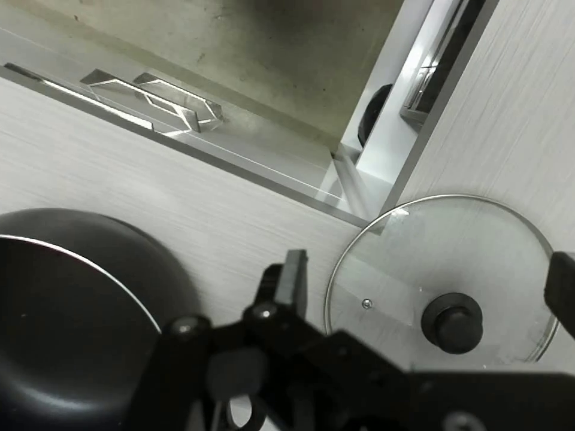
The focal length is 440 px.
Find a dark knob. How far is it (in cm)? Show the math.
Pixel: (452, 316)
Endpoints: (421, 323), (481, 323)
Size in pixels = 481 - 421 = 60 px
Real size: about 5.6 cm
Depth = focal length * real size / size in pixels = 440 * 5.6 / 60 = 41.1 cm
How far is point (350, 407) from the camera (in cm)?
8.4
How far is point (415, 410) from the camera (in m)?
0.076
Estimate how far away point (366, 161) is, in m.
0.885
